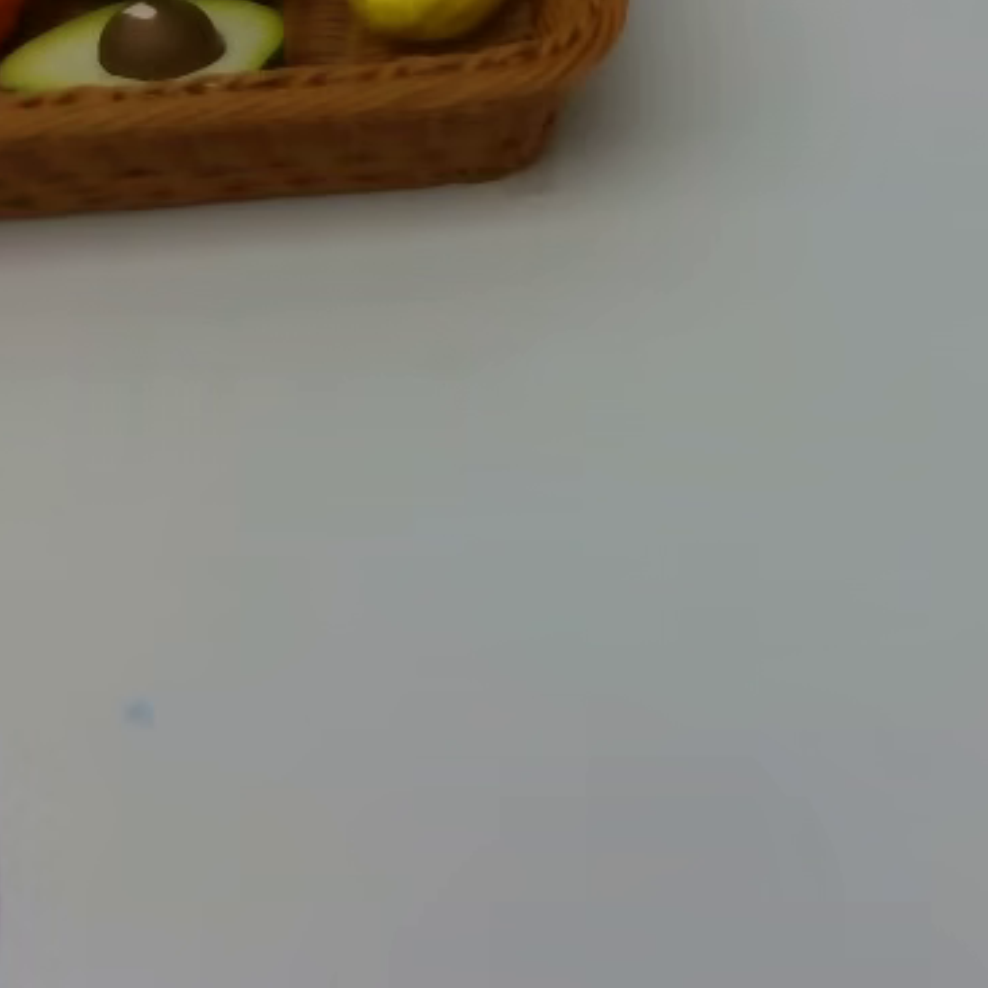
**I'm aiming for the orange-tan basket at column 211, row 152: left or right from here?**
left

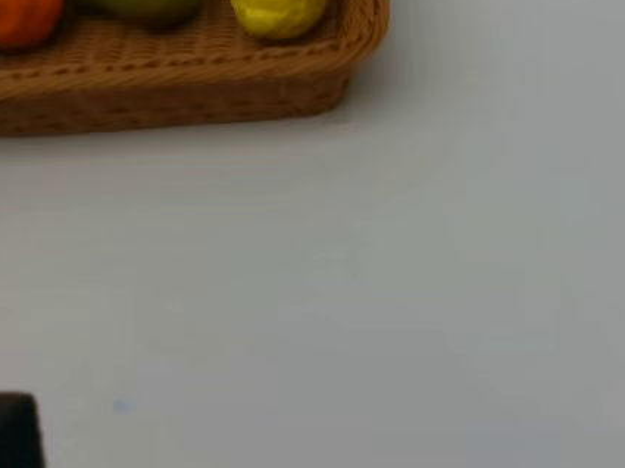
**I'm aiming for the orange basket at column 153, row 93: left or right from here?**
left

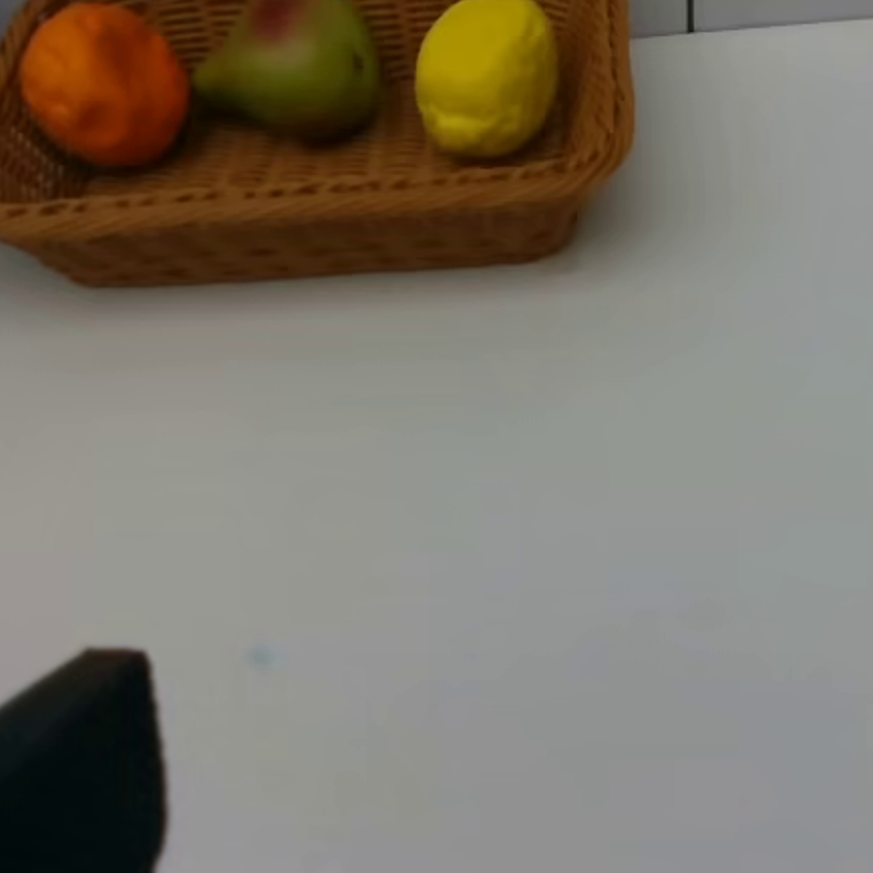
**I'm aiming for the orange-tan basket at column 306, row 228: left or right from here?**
left

